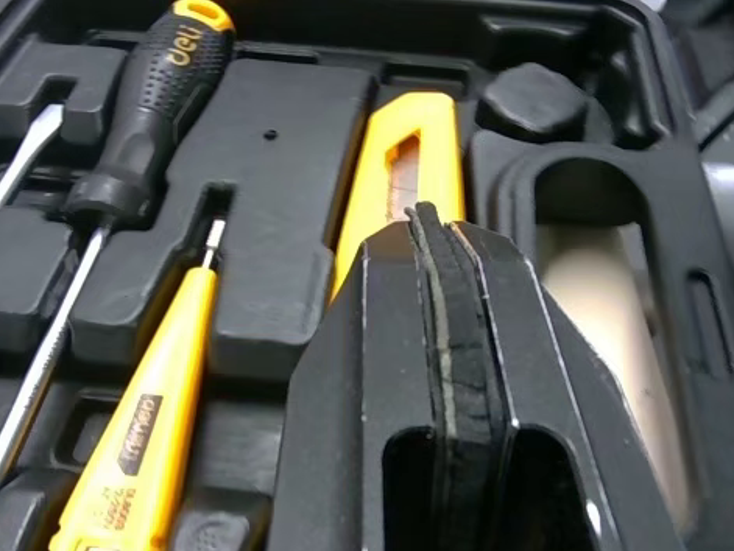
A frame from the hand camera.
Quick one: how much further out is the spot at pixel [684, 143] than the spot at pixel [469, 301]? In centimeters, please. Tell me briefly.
Approximately 7.7 cm.
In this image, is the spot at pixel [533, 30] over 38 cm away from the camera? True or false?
False.
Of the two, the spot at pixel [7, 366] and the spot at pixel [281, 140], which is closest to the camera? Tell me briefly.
The spot at pixel [7, 366], I think.
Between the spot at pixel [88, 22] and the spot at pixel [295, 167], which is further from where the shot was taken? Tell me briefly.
It's the spot at pixel [88, 22].
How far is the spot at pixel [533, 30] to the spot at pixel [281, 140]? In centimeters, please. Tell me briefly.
Estimated: 8.2 cm.
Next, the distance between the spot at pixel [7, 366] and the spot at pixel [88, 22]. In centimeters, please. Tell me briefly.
Around 11.9 cm.
